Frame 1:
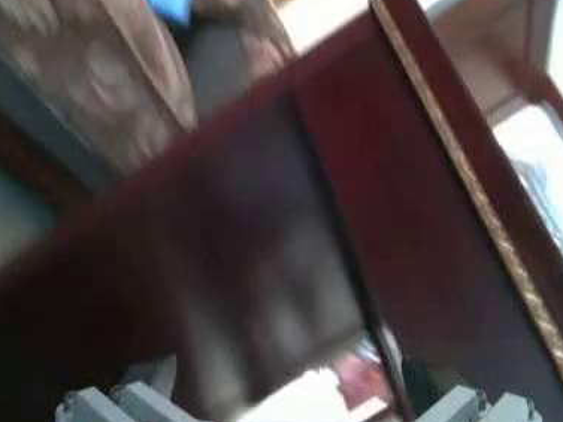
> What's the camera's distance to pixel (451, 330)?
481 mm
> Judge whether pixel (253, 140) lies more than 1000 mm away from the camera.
no
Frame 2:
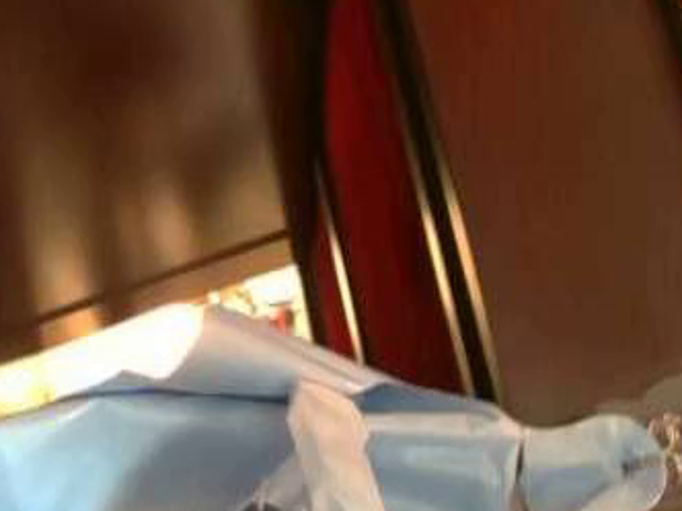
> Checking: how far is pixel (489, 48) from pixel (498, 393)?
134 mm
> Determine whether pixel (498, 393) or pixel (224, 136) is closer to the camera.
pixel (498, 393)
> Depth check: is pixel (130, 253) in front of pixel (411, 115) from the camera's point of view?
no
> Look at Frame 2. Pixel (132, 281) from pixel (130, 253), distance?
129 mm
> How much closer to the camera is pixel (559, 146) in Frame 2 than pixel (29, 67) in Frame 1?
399 mm
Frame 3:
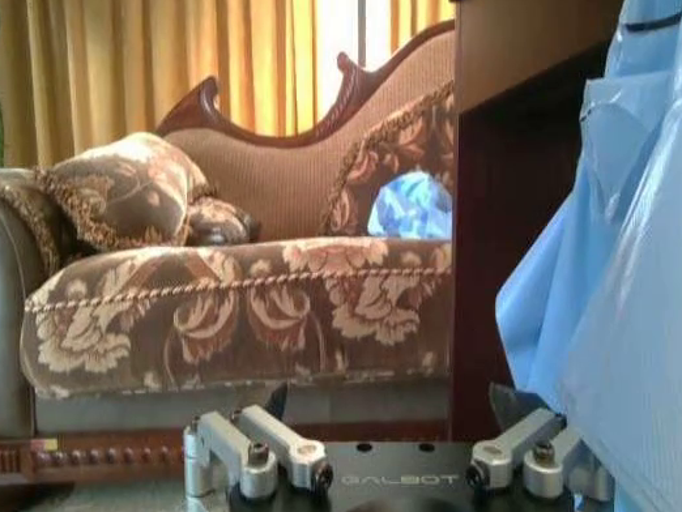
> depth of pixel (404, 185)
1340 mm
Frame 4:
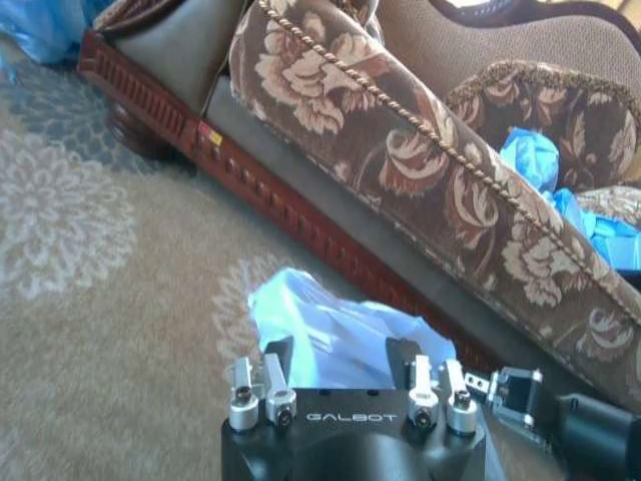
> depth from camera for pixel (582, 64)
1427 mm
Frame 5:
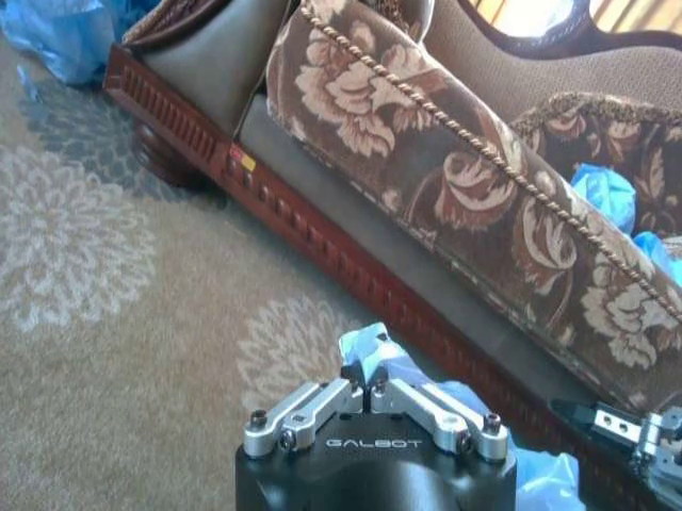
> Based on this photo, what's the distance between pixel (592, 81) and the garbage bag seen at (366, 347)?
1618 mm
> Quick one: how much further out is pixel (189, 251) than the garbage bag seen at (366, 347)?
485 mm
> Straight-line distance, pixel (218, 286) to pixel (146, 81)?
341 mm
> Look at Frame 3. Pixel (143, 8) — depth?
2318 mm
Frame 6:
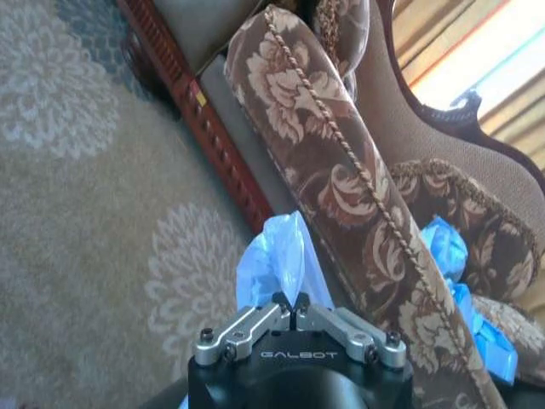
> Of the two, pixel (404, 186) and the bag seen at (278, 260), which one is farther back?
pixel (404, 186)
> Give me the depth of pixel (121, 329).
497 mm
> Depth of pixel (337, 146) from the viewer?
666 mm
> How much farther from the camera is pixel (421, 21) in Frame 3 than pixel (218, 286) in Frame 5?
1637 mm
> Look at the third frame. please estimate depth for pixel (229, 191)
1722 mm
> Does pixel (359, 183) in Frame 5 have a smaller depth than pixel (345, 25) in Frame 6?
yes
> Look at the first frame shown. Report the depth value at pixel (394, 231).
524 mm
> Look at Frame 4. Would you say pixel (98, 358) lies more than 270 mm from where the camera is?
yes
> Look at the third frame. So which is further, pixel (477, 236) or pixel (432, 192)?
pixel (432, 192)
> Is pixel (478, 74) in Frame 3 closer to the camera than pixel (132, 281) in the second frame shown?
yes
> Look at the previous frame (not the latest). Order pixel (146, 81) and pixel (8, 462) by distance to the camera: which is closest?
pixel (8, 462)
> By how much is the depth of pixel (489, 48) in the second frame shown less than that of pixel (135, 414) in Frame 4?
99 mm
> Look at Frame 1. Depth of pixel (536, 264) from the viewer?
465 mm
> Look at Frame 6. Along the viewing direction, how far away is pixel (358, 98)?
1388 mm
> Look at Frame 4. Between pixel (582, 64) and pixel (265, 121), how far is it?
1519 mm
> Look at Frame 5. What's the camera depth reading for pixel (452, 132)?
602 mm
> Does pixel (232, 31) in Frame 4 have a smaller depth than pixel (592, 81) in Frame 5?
yes
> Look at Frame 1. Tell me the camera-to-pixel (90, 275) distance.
617 mm
